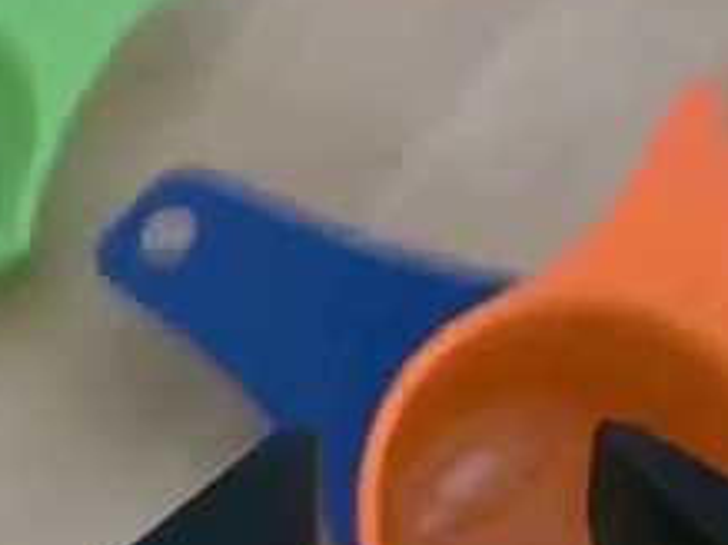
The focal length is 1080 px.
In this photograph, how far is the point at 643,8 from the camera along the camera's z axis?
0.929ft

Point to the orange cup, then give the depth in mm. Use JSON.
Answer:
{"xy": [533, 520], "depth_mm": 207}

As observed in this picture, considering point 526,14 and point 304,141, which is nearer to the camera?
point 304,141

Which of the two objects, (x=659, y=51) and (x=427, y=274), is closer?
(x=427, y=274)

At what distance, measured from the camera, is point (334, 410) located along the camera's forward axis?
17.7cm

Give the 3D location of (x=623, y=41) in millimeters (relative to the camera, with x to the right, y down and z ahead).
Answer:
(66, -59, 278)

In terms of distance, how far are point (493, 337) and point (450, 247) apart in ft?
0.220

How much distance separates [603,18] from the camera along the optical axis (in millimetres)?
280

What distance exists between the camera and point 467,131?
0.853 ft

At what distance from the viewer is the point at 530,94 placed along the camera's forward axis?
10.52 inches

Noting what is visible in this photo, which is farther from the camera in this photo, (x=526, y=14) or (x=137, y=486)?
(x=526, y=14)

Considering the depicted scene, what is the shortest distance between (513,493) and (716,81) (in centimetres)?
13.1

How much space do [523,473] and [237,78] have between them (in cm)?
11.4

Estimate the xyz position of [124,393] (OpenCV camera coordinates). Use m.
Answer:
(-0.050, 0.025, 0.222)

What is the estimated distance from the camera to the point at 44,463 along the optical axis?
21.4 cm

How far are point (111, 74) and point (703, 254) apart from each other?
0.138m

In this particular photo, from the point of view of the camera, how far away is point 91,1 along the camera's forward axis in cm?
22.1

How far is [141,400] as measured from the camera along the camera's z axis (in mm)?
222
